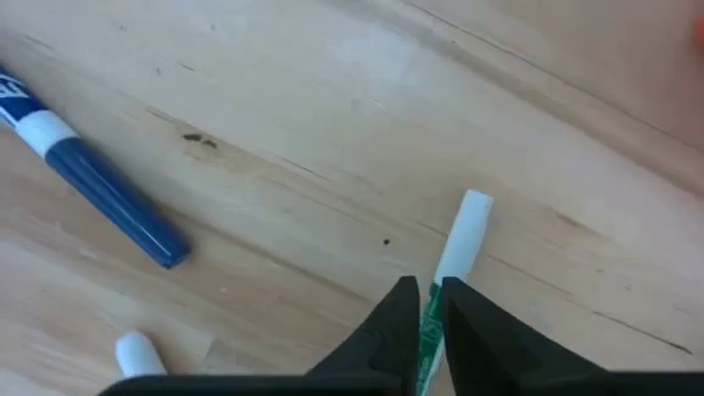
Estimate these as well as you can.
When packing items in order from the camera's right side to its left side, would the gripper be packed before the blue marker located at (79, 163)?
yes
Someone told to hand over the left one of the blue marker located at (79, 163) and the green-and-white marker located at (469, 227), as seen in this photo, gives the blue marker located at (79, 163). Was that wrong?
no
